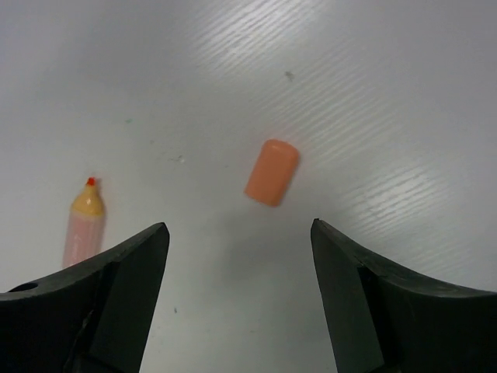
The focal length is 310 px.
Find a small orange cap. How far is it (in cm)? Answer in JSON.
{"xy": [272, 172], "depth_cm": 19.5}
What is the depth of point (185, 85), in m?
0.205
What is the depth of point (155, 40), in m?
0.201
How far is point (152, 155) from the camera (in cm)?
22.0
